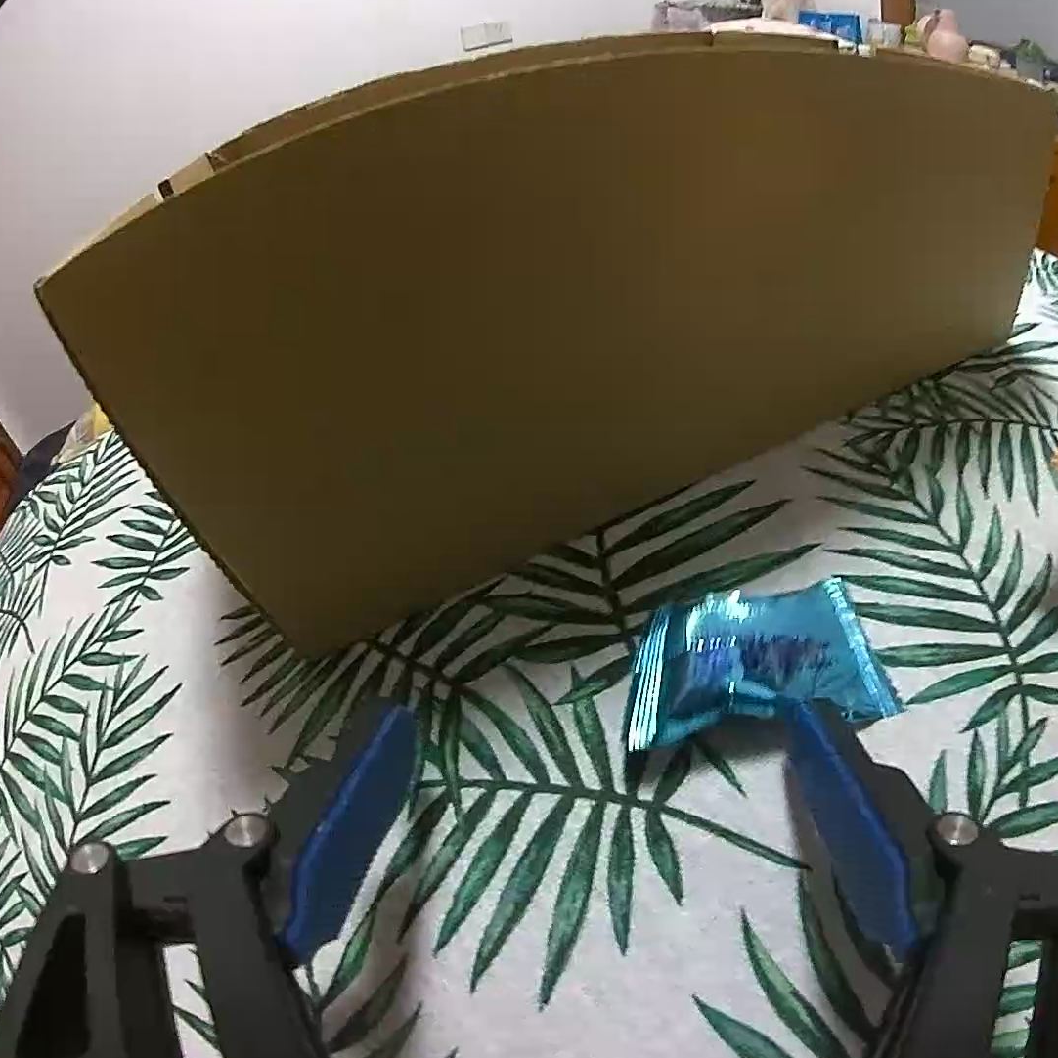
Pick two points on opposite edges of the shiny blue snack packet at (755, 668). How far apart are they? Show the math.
Physical size ~ 2.6 cm
Edge pixels: (746, 596), (762, 717)
Size in the image = sqrt((762 - 746)**2 + (717 - 596)**2) = 122 px
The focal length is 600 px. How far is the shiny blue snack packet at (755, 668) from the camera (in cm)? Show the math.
Depth = focal length * physical size / size in the image = 600 * 2.6 / 122 = 12.8 cm
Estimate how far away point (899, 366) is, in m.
0.191
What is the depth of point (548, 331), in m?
0.118
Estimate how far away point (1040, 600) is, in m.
0.139
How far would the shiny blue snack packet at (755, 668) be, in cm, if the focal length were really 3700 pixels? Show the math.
Depth = focal length * physical size / size in the image = 3700 * 2.6 / 122 = 78.9 cm
